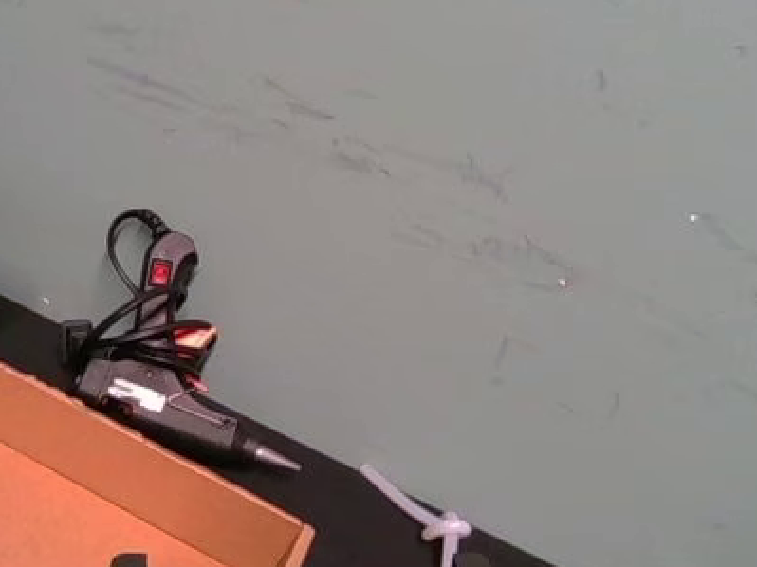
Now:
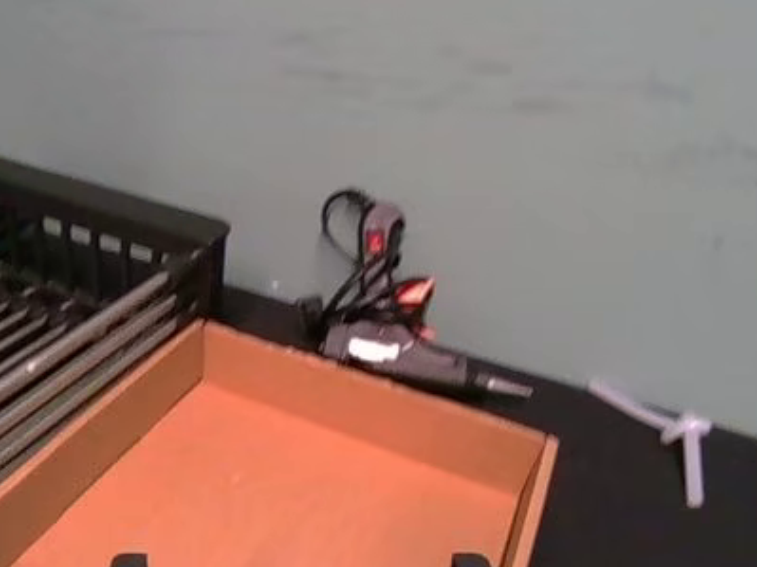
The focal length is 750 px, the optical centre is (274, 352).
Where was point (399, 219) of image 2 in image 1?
[192, 253]
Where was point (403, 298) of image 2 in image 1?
[180, 341]
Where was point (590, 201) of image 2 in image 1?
[391, 276]
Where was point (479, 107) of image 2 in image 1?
[294, 152]
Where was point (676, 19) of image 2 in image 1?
[499, 108]
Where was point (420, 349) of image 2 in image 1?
[188, 402]
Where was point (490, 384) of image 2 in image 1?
[258, 452]
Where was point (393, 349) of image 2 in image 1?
[159, 397]
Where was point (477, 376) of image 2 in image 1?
[245, 442]
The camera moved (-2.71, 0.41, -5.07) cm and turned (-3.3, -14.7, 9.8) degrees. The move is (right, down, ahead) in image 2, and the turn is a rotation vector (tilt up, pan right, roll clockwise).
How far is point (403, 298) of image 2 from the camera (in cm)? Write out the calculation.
Match in image 1: (180, 341)
Lens distortion: small
Without the rotation = (180, 341) rotated by (3.3, 14.7, -9.8) degrees = (368, 297)
Disparity in x = 368 - 403 = -35 px
Pixels from centre = 368 - 274 = 94 px
Depth = (focal length × move right - pixels from centre × move ahead) / disparity = (750 × (-2.71) - 94 × (-5.07)) / (-35) = (-2032.5 - (-476.58)) / (-35) = -1555.92 / (-35) = 44.5 cm
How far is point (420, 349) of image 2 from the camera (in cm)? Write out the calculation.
Match in image 1: (188, 402)
Lens distortion: small
Without the rotation = (188, 402) rotated by (3.3, 14.7, -9.8) degrees = (387, 356)
Disparity in x = 387 - 420 = -33 px
Pixels from centre = 387 - 274 = 113 px
Depth = (focal length × move right - pixels from centre × move ahead) / disparity = (750 × (-2.71) - 113 × (-5.07)) / (-33) = (-2032.5 - (-572.91)) / (-33) = -1459.59 / (-33) = 44.2 cm
